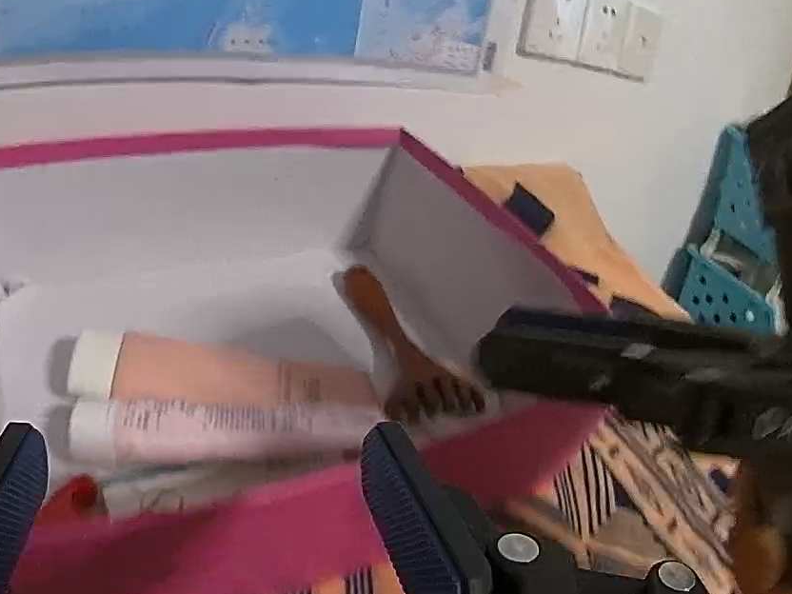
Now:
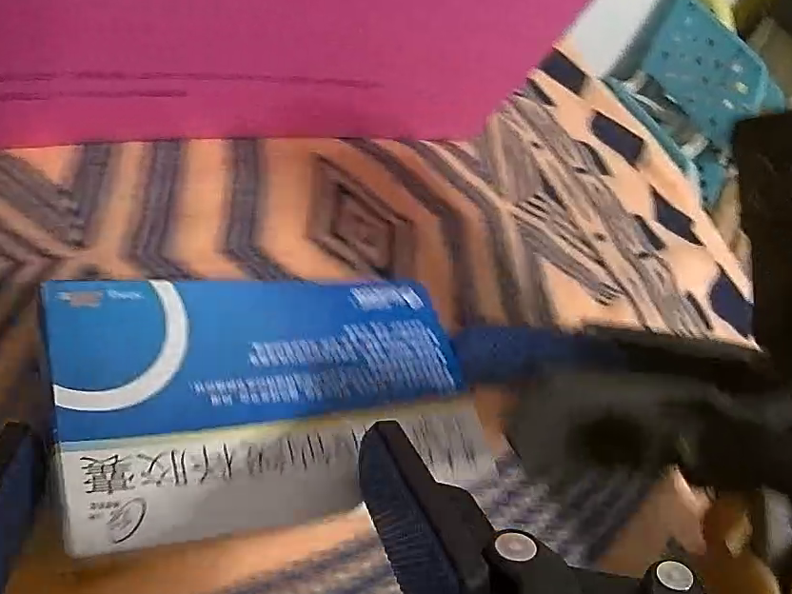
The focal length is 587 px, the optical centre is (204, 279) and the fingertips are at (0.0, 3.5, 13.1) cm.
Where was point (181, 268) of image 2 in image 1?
out of view
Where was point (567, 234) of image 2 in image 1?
[642, 542]
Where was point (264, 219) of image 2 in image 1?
out of view
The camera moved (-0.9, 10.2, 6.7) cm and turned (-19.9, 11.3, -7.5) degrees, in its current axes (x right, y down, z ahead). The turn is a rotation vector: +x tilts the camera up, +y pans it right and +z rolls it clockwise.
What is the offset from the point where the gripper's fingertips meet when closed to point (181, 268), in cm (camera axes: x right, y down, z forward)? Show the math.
Match in image 1: out of view, so can't triangulate
Estimated depth ≈ 17.1 cm
Right of the camera = (x − centre x) × depth ÷ focal length = (181 − 204) × 17.1 ÷ 587 = -0.7 cm
Down from the camera = (y − centre y) × depth ÷ focal length = (268 − 279) × 17.1 ÷ 587 = -0.3 cm
From the fingertips = (right, down, depth) − fingertips = (-0.7, -0.3, 17.1) − (0.0, 3.5, 13.1) = (-0.7, -3.8, 4.0) cm
Would closing now pinch that exact spot? no
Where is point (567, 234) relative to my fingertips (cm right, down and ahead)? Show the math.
Match in image 1: (642, 542)
Lens distortion: too large to triangulate
Estimated depth ≈ 26.1 cm
Right of the camera ≈ 18.8 cm
Down from the camera ≈ -2.4 cm
From the fingertips = (right, down, depth) − fingertips = (18.8, -2.4, 26.1) − (0.0, 3.5, 13.1) = (18.8, -5.9, 13.0) cm
Would closing now pinch that exact spot? no
